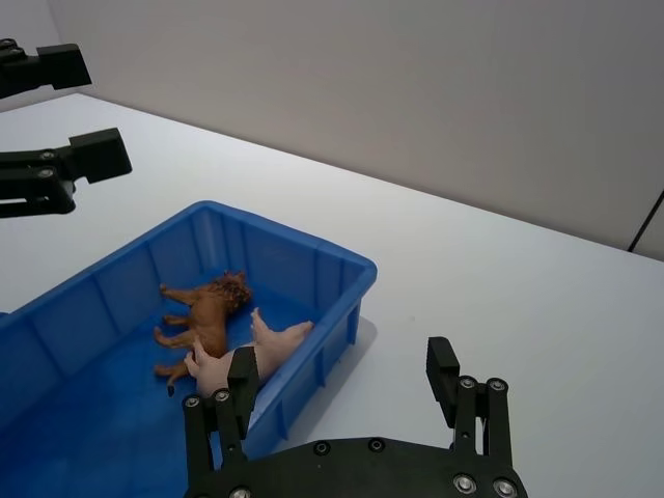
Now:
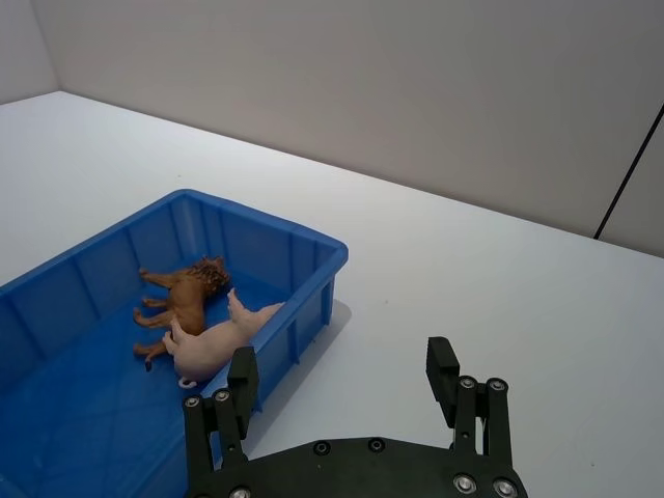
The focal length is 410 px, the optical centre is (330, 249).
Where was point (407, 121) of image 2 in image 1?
[431, 128]
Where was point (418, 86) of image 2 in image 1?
[444, 92]
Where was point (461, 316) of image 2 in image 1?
[492, 336]
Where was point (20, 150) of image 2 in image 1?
hidden
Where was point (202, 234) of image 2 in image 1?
[223, 247]
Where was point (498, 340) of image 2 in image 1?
[532, 363]
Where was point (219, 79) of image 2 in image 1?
[237, 83]
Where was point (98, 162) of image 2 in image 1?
hidden
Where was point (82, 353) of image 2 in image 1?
[102, 372]
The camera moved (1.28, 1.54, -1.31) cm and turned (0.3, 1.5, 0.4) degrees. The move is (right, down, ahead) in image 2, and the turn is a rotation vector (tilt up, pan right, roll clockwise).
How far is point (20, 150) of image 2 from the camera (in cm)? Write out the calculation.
Match in image 1: hidden, so can't triangulate
Depth by eye ≈ 58.7 cm
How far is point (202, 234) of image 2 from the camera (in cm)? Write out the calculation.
Match in image 1: (223, 247)
Lens distortion: small
Corrected for the turn = (223, 247) rotated by (-0.3, -1.5, -0.4) degrees = (211, 250)
Disparity in y = 250 - 234 = 16 px
Pixels from centre = 250 - 249 = 1 px
Depth = (focal length × move down - pixels from centre × move ahead) / disparity = (410 × 1.54 - 1 × (-1.31)) / 16 = (631.4 - (-1.31)) / 16 = 632.71 / 16 = 39.5 cm
